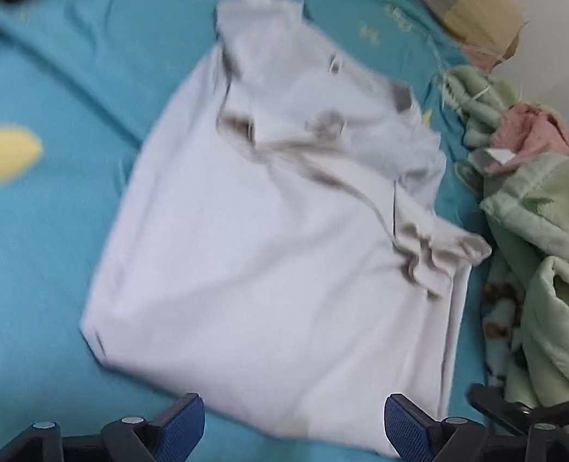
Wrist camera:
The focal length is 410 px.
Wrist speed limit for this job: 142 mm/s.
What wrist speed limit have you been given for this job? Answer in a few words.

142 mm/s

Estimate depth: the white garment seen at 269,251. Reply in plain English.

Looks like 273 millimeters.

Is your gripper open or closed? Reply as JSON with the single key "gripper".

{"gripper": "open"}

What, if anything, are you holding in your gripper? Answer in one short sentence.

I don't appear to be holding anything.

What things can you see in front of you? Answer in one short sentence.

I see a rumpled white garment on a blue cloth surface, with pale green and pink fabric to the right and part of a tan object at the top right.

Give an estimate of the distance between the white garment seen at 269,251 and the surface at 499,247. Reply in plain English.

Approximately 447 millimeters.

